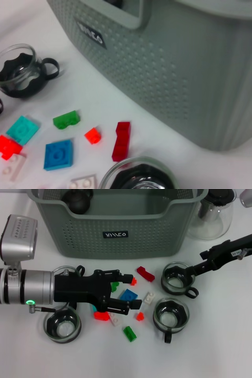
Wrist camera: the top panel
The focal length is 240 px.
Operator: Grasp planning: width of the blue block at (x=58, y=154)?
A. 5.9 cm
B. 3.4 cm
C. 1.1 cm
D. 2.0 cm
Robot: B
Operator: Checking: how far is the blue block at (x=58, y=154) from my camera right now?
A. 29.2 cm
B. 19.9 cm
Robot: A
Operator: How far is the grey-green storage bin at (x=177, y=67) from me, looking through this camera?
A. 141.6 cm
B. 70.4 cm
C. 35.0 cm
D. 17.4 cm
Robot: D
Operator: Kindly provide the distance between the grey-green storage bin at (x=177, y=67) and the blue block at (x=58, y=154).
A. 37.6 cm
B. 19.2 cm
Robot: B
